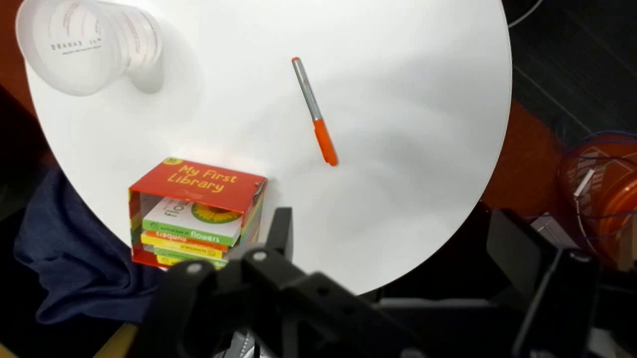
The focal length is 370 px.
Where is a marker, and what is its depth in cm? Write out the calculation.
Location: (321, 133)
Endpoints: (294, 57), (333, 165)
Size in pixels = √((333 − 294)² + (165 − 57)²) = 115 px
Real size ≈ 14.0 cm
Distance from the camera = focal length × real size / size in pixels = 370 × 14.0 / 115 = 45.0 cm
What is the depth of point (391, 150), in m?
0.459
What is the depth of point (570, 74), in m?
1.063
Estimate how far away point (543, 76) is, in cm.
107.5
